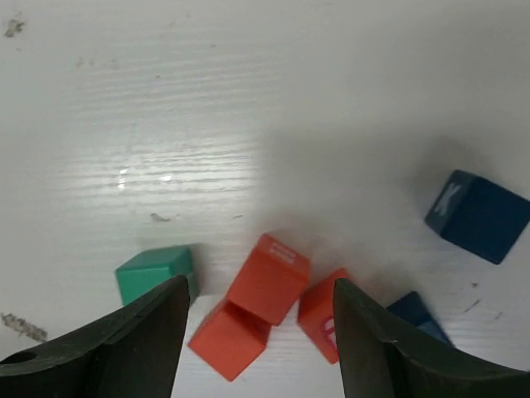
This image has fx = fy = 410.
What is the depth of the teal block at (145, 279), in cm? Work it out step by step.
Actual size ≈ 4.0 cm
Edges: (117, 284), (195, 272)
Size in the image = √((195 - 117)² + (284 - 272)²) = 79 px
Distance = focal length × actual size / size in the image = 410 × 4.0 / 79 = 20.8 cm
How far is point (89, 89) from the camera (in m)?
0.204
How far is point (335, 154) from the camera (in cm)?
19.9
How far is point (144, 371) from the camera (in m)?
0.100
